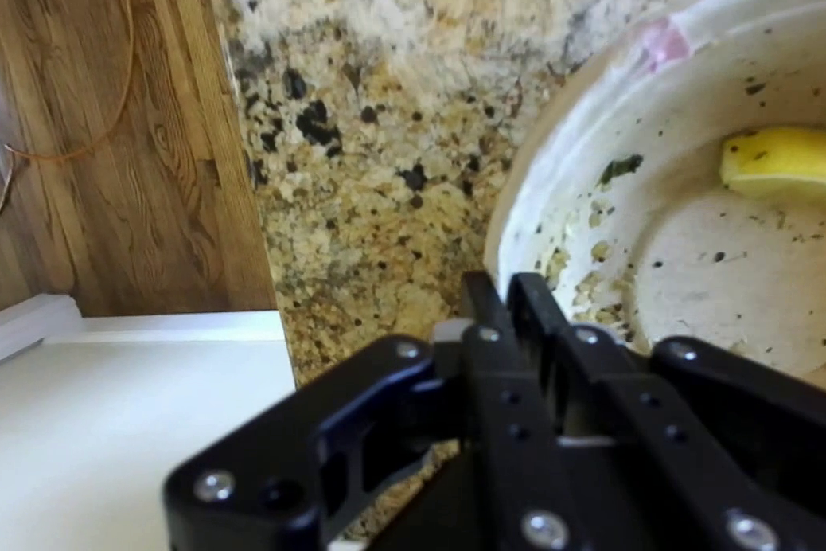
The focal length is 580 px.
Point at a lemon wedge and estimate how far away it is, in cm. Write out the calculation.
Location: (788, 163)
Opposite edges: (811, 202), (818, 129)
Apparent size = sqrt((818 - 811)^2 + (202 - 129)^2) = 73 px
Physical size ≈ 2.3 cm
Depth = focal length * physical size / apparent size = 580 * 2.3 / 73 = 18.3 cm
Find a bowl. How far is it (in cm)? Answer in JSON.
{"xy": [668, 257], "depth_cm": 20.4}
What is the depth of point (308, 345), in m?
0.300
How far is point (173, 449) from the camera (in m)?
0.973
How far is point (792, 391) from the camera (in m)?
0.107
